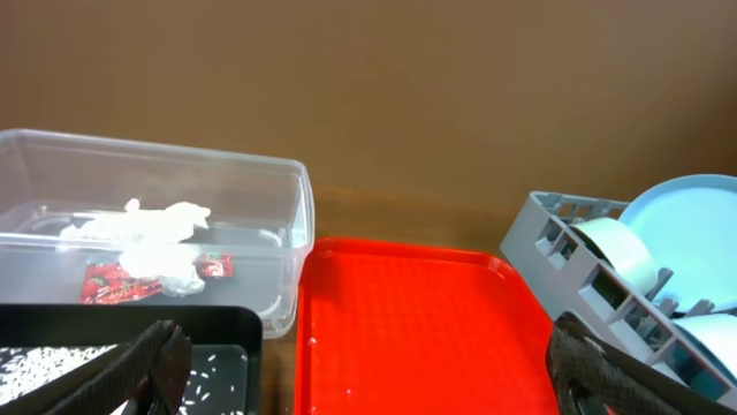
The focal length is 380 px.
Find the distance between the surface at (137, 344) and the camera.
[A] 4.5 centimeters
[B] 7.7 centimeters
[B] 7.7 centimeters

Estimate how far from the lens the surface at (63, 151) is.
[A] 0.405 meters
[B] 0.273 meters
[A] 0.405 meters

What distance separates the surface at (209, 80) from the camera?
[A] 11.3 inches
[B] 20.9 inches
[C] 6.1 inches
[B] 20.9 inches

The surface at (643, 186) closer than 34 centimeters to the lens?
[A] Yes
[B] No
[B] No

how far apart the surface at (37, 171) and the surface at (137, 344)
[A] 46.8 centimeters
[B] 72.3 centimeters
[A] 46.8 centimeters

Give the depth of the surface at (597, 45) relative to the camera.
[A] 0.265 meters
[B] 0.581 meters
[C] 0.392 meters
[B] 0.581 meters

